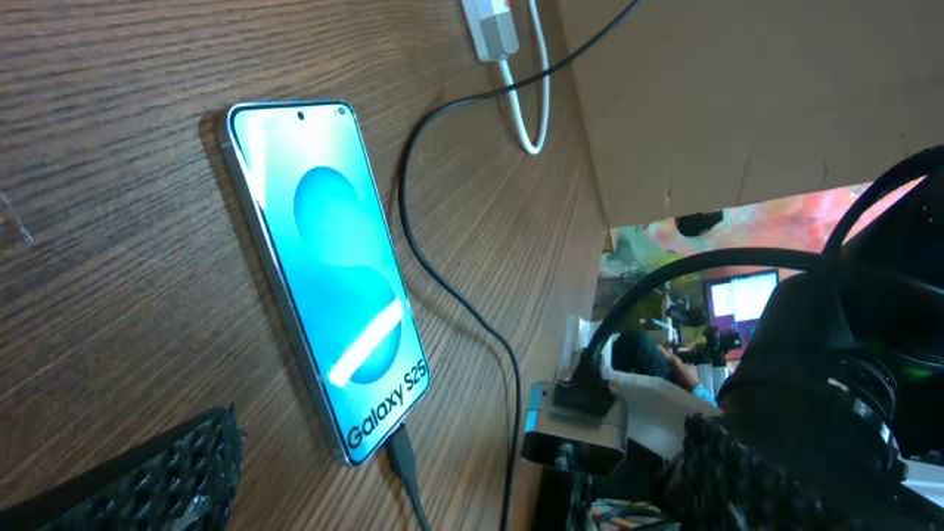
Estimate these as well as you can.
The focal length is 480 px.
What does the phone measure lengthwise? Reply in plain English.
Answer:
It's about 0.144 m long.
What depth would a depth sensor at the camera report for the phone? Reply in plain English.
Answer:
Its depth is about 0.181 m.
